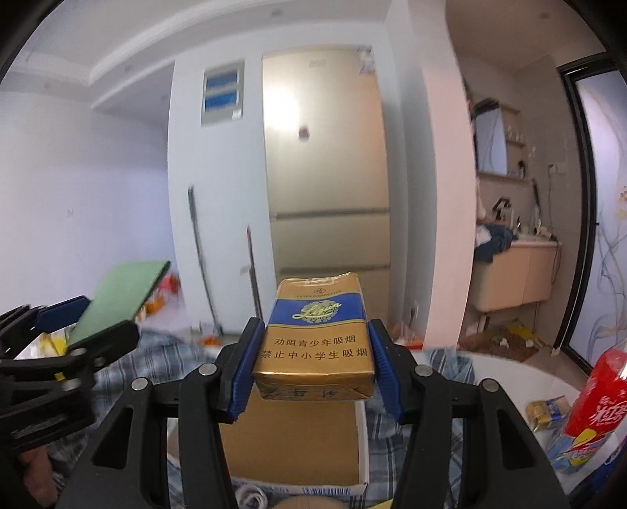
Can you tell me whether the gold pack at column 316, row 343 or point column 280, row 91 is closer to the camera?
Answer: the gold pack at column 316, row 343
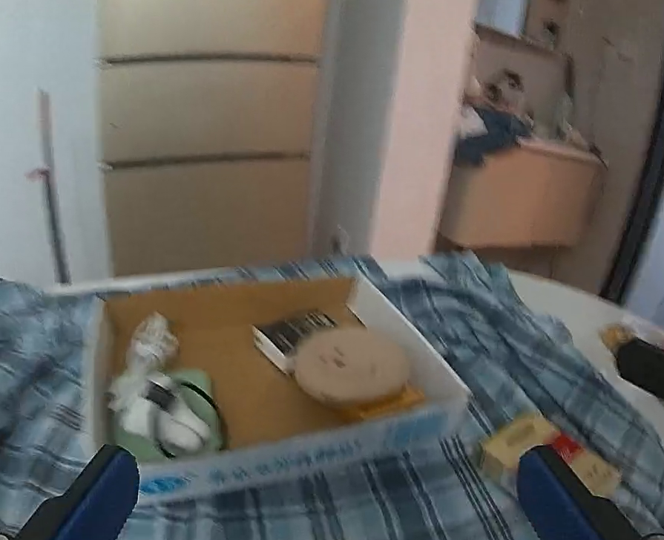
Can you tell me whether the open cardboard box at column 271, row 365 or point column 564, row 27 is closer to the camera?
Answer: the open cardboard box at column 271, row 365
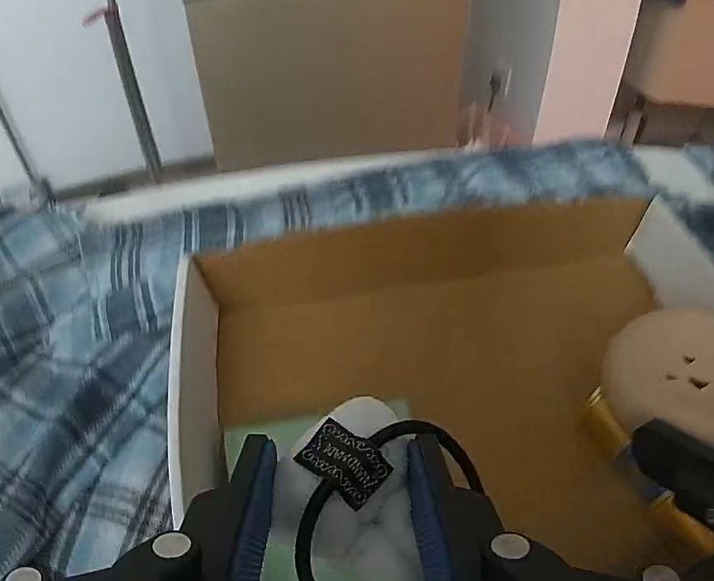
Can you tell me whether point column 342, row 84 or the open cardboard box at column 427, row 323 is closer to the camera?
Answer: the open cardboard box at column 427, row 323
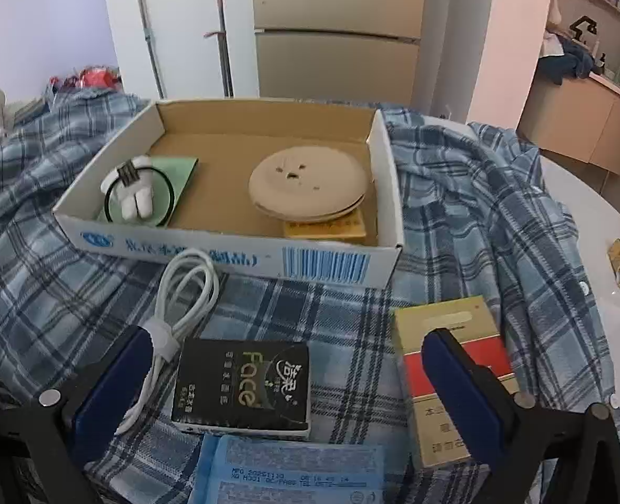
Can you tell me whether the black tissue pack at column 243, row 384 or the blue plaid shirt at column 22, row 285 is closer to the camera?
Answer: the black tissue pack
